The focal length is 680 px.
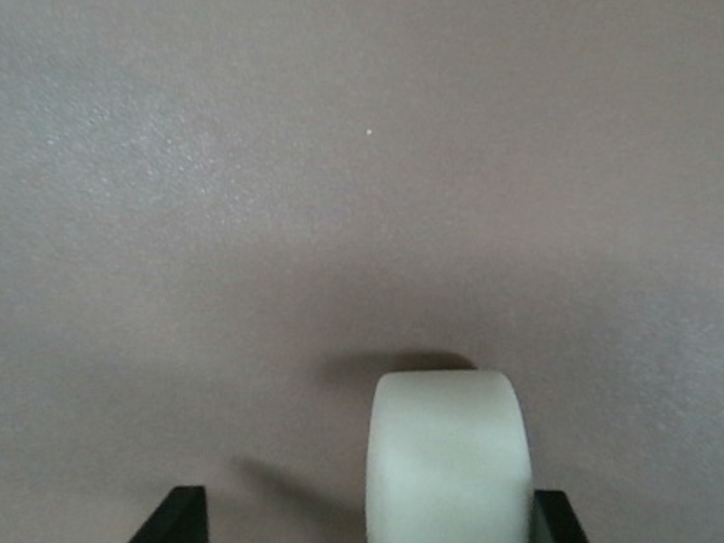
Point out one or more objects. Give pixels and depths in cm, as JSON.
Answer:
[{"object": "bun", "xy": [443, 495], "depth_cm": 13.9}]

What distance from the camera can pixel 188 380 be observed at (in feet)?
0.58

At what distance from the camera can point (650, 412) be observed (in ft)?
0.59

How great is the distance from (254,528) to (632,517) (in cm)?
10.3

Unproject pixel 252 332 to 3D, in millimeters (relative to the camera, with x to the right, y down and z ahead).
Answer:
(-28, 16, 175)

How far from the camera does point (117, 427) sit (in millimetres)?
176

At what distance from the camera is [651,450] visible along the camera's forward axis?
0.588 ft

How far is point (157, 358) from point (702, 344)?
146 mm

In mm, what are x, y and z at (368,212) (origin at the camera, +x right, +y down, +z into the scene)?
(2, -15, 175)

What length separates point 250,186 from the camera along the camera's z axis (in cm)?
17.4

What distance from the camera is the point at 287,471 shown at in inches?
6.97

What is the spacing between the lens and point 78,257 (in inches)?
6.84

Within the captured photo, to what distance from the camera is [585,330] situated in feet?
0.58

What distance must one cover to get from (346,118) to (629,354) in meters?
0.10

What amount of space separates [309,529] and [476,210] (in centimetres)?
9.5
